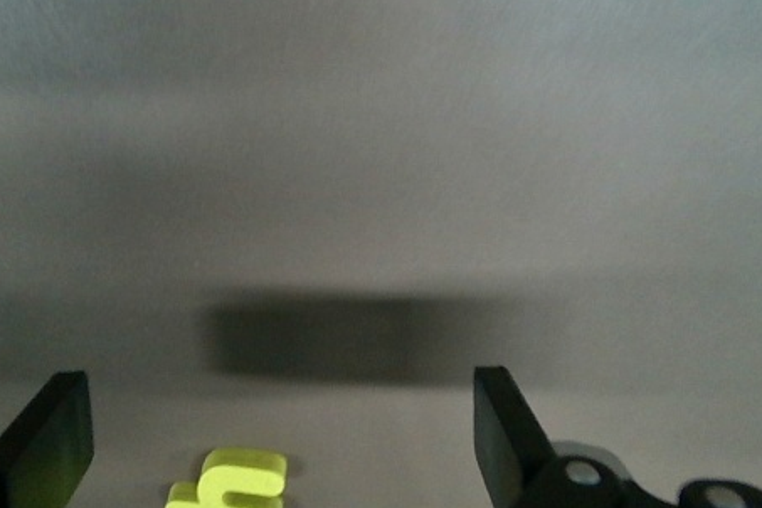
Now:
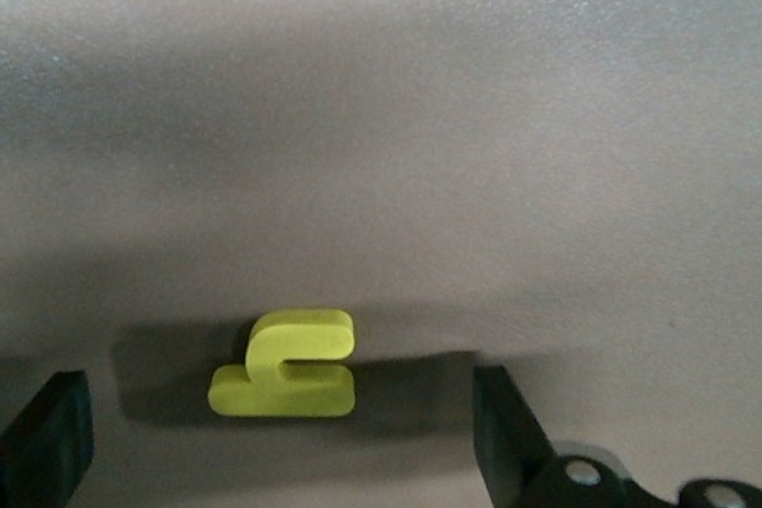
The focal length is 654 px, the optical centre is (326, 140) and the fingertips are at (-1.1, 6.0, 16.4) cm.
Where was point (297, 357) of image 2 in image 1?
[237, 490]
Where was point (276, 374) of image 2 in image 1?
[220, 500]
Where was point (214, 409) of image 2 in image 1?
out of view
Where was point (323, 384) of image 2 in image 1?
out of view
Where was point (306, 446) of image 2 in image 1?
out of view
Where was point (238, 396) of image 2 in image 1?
out of view
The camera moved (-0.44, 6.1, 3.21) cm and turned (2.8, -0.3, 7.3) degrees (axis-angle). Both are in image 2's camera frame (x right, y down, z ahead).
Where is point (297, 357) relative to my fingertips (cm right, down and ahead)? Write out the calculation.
Match in image 1: (237, 490)
Lens distortion: small
With the camera's turn undone = (237, 490) rotated by (-2.8, 0.3, -7.3) degrees = (287, 541)
Disparity in y = 541 − 357 = 184 px
Pixels from centre = 541 − 140 = 401 px
Depth = (focal length × move down − pixels from centre × move ahead) ÷ disparity = (654 × 6.1 − 401 × 3.21) ÷ 184 = (3989.4 − 1287.21) ÷ 184 = 2702.19 ÷ 184 = 14.7 cm
Right of the camera = (x − centre x) × depth ÷ focal length = (297 − 326) × 14.7 ÷ 654 = -0.7 cm
Down from the camera = (y − centre y) × depth ÷ focal length = (357 − 140) × 14.7 ÷ 654 = 4.9 cm
Offset = (right, down, depth) − fingertips = (-0.7, 4.9, 14.7) − (-1.1, 6.0, 16.4) = (0.4, -1.1, -1.7) cm
Between the fingers? maybe
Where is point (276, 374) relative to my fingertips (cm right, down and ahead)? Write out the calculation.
Match in image 1: (220, 500)
Lens distortion: small
With the camera's turn undone = (220, 500) rotated by (-2.8, 0.3, -7.3) degrees = (270, 553)
Disparity in y = 553 − 374 = 179 px
Pixels from centre = 553 − 140 = 413 px
Depth = (focal length × move down − pixels from centre × move ahead) ÷ disparity = (654 × 6.1 − 413 × 3.21) ÷ 179 = (3989.4 − 1325.73) ÷ 179 = 2663.67 ÷ 179 = 14.9 cm
Right of the camera = (x − centre x) × depth ÷ focal length = (276 − 326) × 14.9 ÷ 654 = -1.1 cm
Down from the camera = (y − centre y) × depth ÷ focal length = (374 − 140) × 14.9 ÷ 654 = 5.3 cm
Offset = (right, down, depth) − fingertips = (-1.1, 5.3, 14.9) − (-1.1, 6.0, 16.4) = (0.0, -0.7, -1.5) cm
Between the fingers? yes
